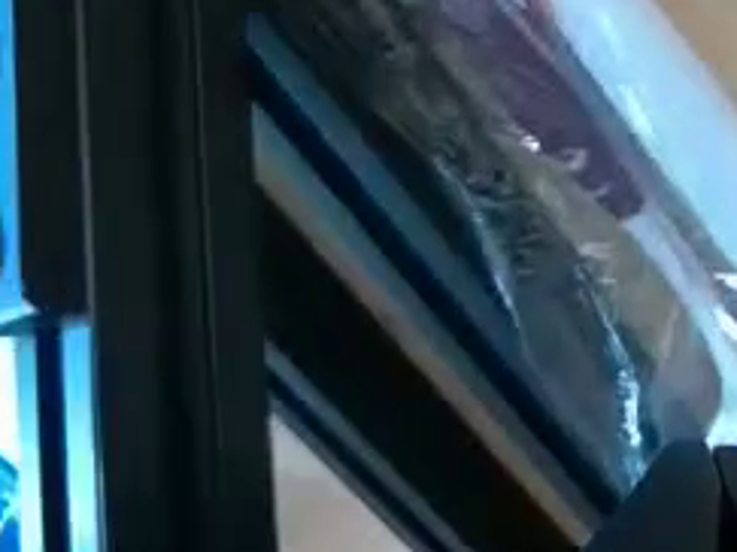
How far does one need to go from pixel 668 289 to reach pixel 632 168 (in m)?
0.021

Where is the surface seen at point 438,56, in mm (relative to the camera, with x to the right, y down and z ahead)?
(10, -29, 134)

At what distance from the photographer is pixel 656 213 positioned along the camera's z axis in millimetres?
132

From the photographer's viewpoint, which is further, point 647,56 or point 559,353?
point 559,353

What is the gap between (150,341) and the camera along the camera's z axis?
11.4 cm

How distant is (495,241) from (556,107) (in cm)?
2.7

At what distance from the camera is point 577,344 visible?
0.155m

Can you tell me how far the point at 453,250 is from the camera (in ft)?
0.509

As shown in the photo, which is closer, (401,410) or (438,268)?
(438,268)

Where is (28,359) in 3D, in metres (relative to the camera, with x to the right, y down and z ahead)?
(-0.034, 0.009, 0.112)

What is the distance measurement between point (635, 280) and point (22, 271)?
0.080 metres

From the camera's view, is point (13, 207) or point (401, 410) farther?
point (401, 410)

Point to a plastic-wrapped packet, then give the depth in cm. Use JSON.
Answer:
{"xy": [662, 222], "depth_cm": 13.3}

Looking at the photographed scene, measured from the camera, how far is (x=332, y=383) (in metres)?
0.182

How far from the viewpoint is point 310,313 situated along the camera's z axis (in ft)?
0.586

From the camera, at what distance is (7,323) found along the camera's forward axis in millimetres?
107

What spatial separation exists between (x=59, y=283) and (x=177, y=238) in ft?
0.052

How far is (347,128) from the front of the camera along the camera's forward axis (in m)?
0.149
